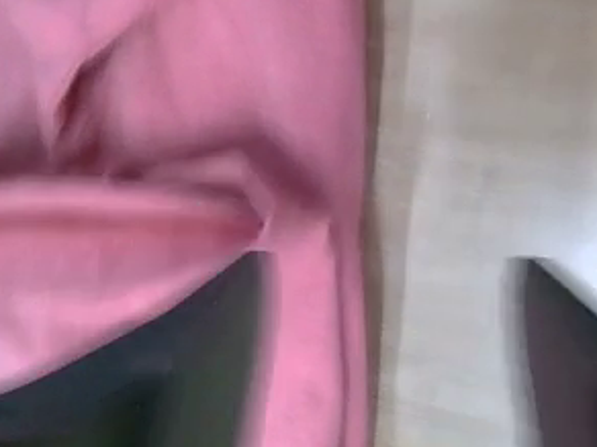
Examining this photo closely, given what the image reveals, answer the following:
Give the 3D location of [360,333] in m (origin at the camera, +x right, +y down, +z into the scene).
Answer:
(0.020, 0.034, 0.250)

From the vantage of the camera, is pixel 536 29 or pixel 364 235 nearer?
pixel 536 29

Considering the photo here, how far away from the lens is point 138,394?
8.2 cm

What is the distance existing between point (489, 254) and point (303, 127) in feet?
0.229

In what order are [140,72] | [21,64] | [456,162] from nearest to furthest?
[456,162]
[140,72]
[21,64]

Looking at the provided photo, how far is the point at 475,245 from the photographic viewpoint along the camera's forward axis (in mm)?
246

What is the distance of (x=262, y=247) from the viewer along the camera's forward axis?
23.0cm

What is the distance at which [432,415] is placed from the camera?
27.1cm

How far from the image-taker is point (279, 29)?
230 mm

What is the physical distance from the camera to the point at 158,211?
24.4 cm

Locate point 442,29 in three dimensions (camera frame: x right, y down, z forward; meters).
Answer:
(0.043, -0.057, 0.231)

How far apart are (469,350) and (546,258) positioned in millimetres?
42

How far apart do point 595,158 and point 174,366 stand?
166 millimetres

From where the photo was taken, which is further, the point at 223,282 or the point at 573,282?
the point at 573,282

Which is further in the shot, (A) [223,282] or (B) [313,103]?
(B) [313,103]

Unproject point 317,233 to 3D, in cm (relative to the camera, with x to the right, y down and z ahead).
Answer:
(0.6, 0.3, 23.1)

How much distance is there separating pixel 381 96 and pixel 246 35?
45 mm

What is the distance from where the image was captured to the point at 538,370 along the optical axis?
0.366 feet

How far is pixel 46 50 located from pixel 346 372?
0.462 ft

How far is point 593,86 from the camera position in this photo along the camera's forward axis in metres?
0.215

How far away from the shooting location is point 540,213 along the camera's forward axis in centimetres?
23.3

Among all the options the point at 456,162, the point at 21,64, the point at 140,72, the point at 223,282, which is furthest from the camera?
the point at 21,64

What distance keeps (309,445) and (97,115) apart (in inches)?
5.07
